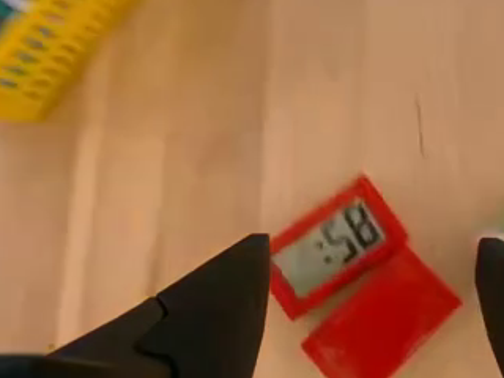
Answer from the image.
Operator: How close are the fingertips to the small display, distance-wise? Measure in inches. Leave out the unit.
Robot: 4.3
